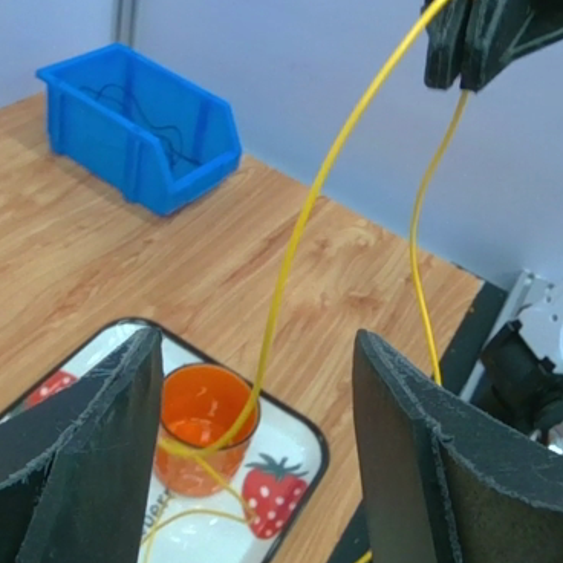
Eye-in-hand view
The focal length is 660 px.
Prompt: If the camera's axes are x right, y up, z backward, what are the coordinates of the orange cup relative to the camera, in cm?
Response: (-5.3, -11.5, -59.4)

